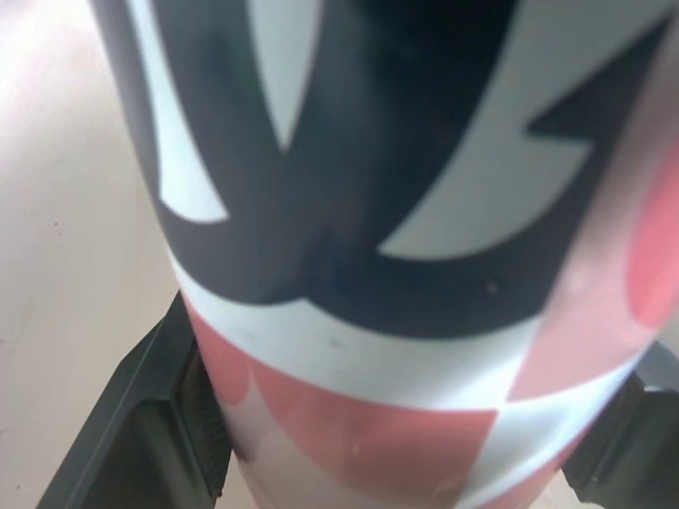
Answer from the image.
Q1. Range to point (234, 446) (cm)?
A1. 6.8 cm

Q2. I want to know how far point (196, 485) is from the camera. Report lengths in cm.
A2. 6.5 cm

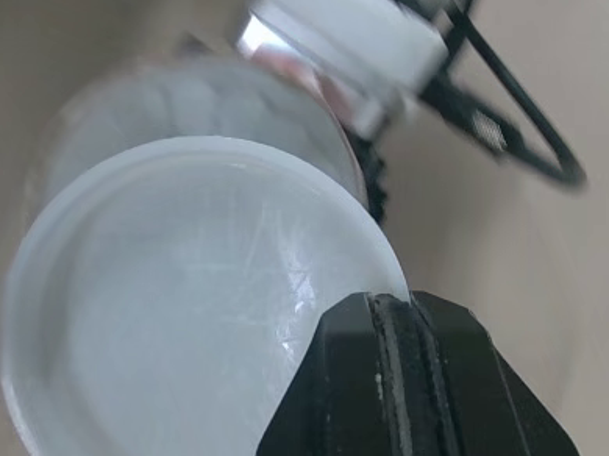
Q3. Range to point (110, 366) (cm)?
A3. 10.5 cm

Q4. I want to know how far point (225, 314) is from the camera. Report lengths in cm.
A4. 10.7 cm

